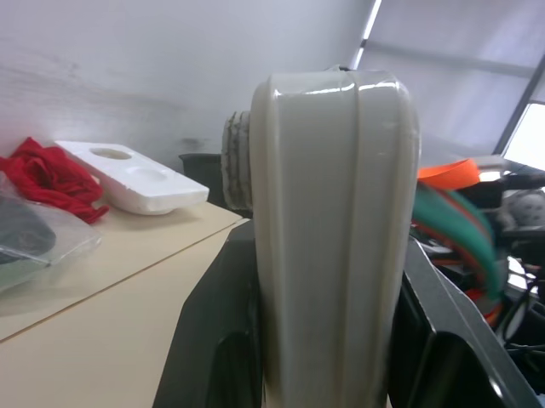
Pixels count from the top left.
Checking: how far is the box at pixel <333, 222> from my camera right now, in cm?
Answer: 5.7
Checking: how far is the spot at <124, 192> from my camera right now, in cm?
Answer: 55.5
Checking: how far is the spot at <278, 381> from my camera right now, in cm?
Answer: 6.5
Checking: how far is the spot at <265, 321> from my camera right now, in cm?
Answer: 6.3
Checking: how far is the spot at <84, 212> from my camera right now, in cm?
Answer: 47.3
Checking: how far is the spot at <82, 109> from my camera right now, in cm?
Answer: 68.9
